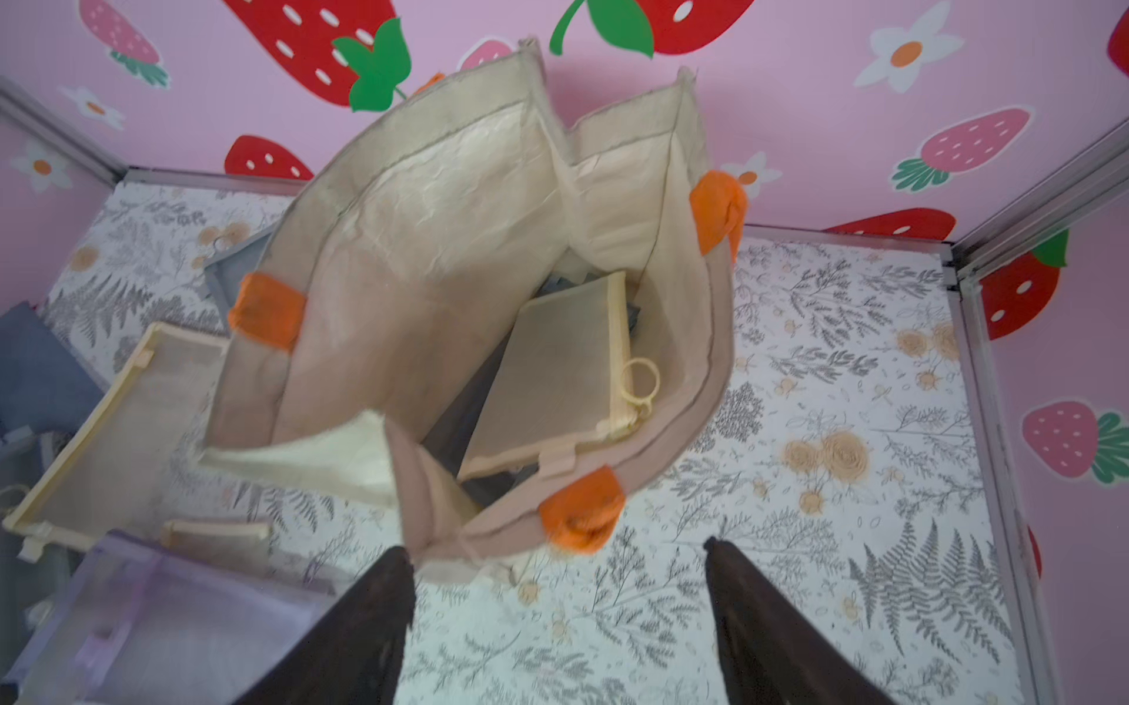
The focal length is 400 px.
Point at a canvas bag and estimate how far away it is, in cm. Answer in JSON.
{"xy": [425, 236], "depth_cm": 34.2}
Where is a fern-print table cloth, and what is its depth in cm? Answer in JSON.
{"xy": [829, 471], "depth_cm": 38.1}
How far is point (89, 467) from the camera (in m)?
0.43
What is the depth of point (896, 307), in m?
0.43
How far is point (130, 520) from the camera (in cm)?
41.5
